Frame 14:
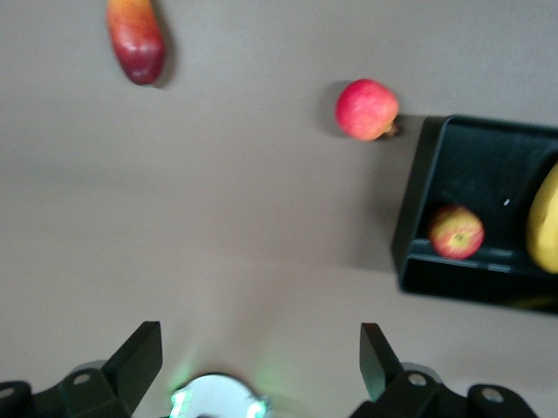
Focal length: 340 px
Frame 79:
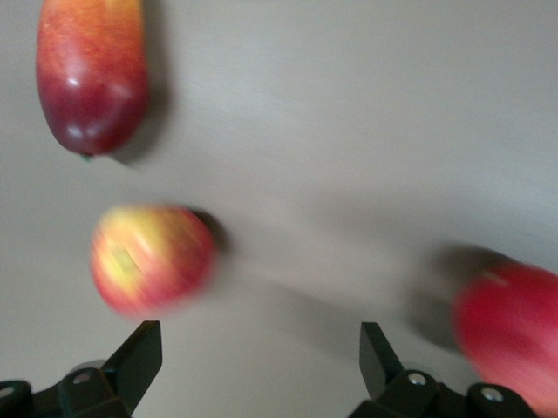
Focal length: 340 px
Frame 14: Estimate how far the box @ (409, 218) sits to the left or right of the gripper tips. right: 18.3 centimeters
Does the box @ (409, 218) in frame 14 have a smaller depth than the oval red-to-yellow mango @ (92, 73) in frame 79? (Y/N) N
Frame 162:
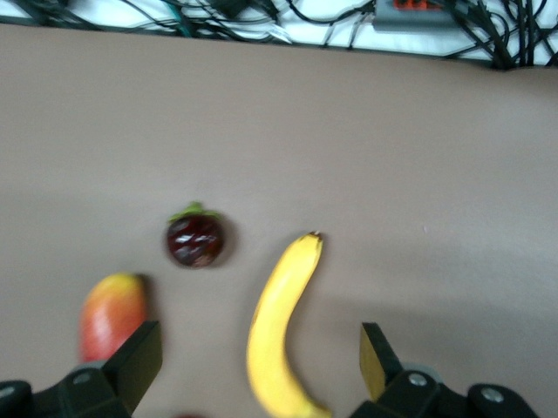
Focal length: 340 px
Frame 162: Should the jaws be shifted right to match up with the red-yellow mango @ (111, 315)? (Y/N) N
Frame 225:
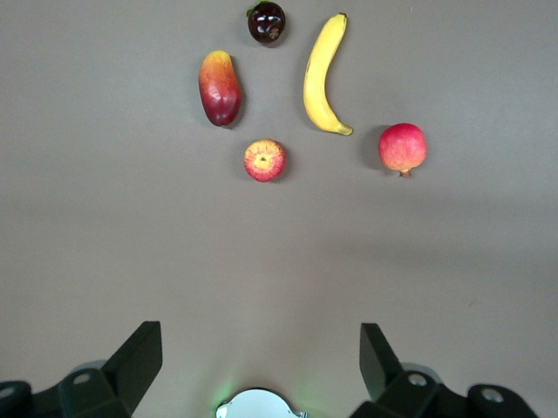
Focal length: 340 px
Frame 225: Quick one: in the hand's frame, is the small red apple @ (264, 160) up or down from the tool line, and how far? up: 11.3 centimeters
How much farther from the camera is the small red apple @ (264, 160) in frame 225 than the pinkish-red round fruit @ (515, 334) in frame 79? 37.6 centimeters
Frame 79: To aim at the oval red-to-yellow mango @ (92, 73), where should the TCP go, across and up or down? left: 9.6 centimeters, up: 13.8 centimeters
